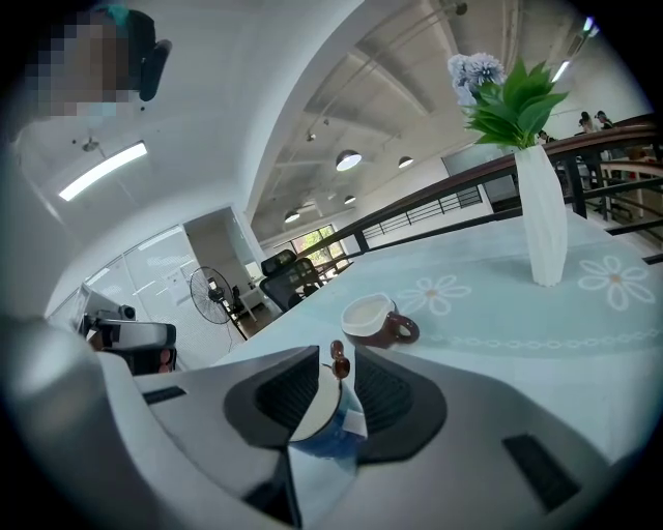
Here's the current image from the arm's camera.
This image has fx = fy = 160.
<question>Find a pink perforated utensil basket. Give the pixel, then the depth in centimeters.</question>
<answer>can't see any pink perforated utensil basket</answer>
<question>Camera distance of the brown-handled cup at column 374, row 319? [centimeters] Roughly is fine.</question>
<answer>22</answer>
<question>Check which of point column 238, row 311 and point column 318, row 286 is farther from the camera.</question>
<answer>point column 238, row 311</answer>
